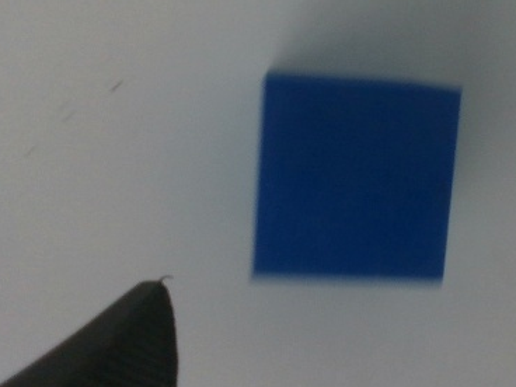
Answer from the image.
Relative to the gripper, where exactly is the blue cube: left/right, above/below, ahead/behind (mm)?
left: 2 millimetres, up: 8 millimetres, forward: 46 millimetres
